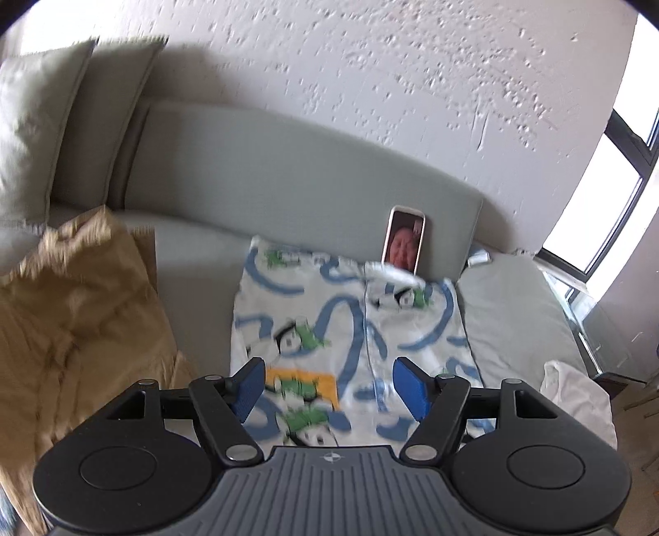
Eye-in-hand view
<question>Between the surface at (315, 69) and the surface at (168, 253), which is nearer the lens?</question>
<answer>the surface at (168, 253)</answer>
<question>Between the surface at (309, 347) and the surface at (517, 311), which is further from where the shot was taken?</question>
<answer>the surface at (517, 311)</answer>
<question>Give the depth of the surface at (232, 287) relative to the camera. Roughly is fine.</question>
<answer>19 in</answer>
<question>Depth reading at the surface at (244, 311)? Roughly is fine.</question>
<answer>18 in</answer>
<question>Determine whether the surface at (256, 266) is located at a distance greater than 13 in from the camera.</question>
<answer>yes</answer>
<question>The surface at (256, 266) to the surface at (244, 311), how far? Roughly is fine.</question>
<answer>5 in</answer>
